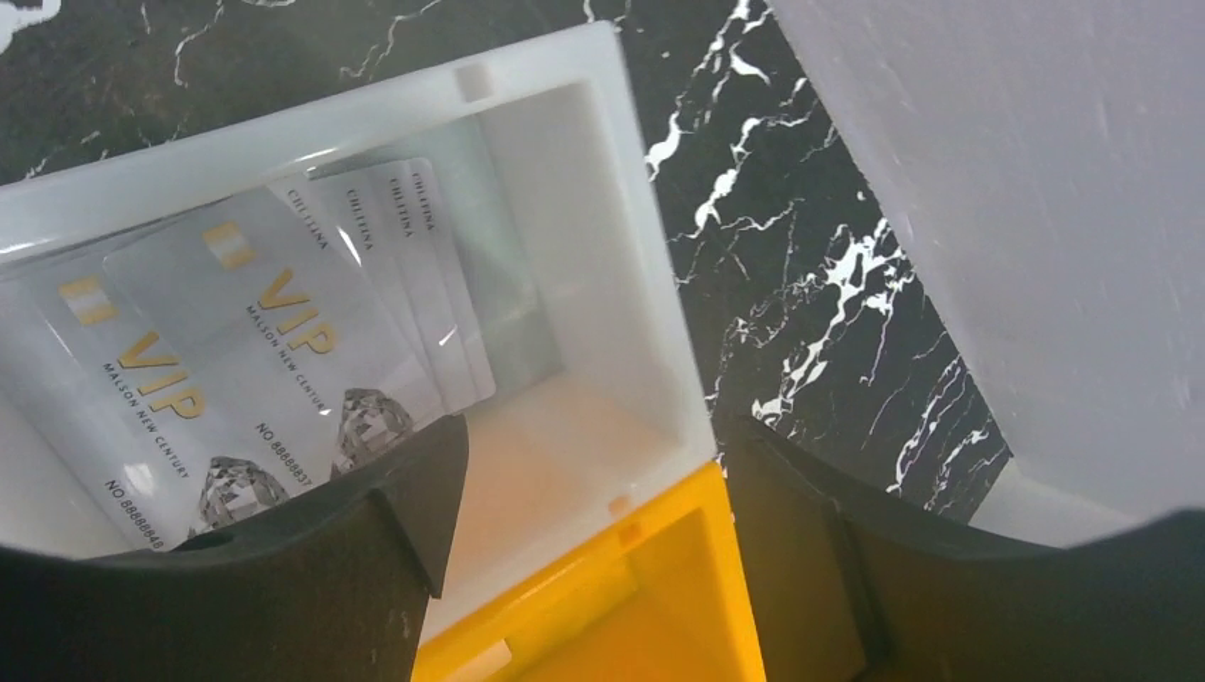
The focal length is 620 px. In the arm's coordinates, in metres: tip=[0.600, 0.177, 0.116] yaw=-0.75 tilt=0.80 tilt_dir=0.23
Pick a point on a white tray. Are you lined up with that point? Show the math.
White tray: pixel (647, 284)
Where the gripper would land, going straight down: (481, 354)
Gap right in the picture ~ 0.019 m
Gap up in the picture ~ 0.033 m
Picture right, in the arm's axes = (cos(yaw), sin(yaw)) = (cos(-0.75), sin(-0.75)) = (0.732, -0.682)
Picture up, in the arm's axes = (-sin(yaw), cos(yaw)) = (0.682, 0.732)
Move = gap right * picture right + gap up * picture up = 0.019 * (0.732, -0.682) + 0.033 * (0.682, 0.732) = (0.036, 0.011) m
Target = tip + move = (0.600, 0.177) + (0.036, 0.011) = (0.636, 0.188) m
Distance to move = sqrt(0.036**2 + 0.011**2) = 0.038 m
Lined up (within 0.02 m)? 0.038 >= 0.02, so no
